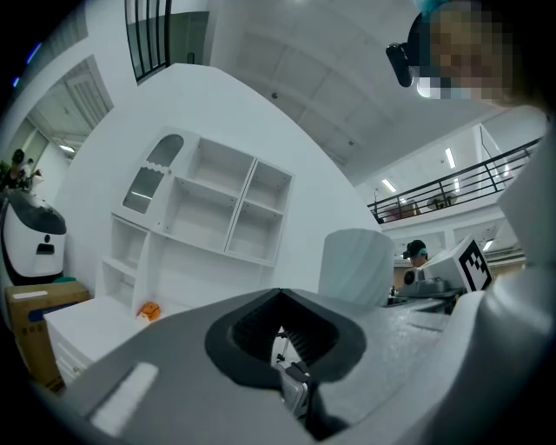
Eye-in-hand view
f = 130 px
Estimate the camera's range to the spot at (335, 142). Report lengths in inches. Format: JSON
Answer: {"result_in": 166.2}
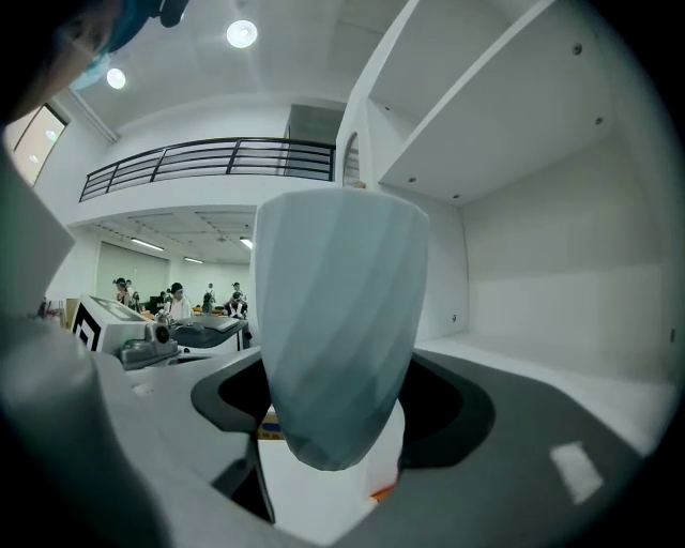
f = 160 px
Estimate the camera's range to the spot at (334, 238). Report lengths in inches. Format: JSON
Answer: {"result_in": 1.5}
